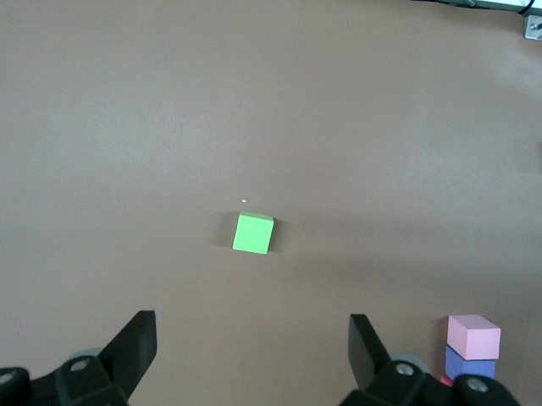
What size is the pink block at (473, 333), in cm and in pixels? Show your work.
Physical span ≈ 8.4 cm
Edge pixels: (473, 315), (473, 359)
Apparent span = 359 - 315 = 44 px
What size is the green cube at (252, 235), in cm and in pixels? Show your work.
Physical span ≈ 6.5 cm
Edge pixels: (249, 251), (257, 214)
Apparent span = √((257 - 249)² + (251 - 214)²) = 38 px
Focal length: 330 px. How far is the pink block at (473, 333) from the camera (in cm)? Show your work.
Depth = focal length · physical span / apparent span = 330 · 8.4 / 44 = 63.0 cm
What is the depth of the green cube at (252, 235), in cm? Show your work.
Depth = focal length · physical span / apparent span = 330 · 6.5 / 38 = 56.4 cm
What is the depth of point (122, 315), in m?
0.626
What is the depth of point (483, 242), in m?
0.643
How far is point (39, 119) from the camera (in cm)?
58.8
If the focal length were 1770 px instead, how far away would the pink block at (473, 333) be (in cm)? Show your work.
Depth = focal length · physical span / apparent span = 1770 · 8.4 / 44 = 337.9 cm
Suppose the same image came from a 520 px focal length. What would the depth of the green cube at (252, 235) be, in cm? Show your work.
Depth = focal length · physical span / apparent span = 520 · 6.5 / 38 = 88.9 cm
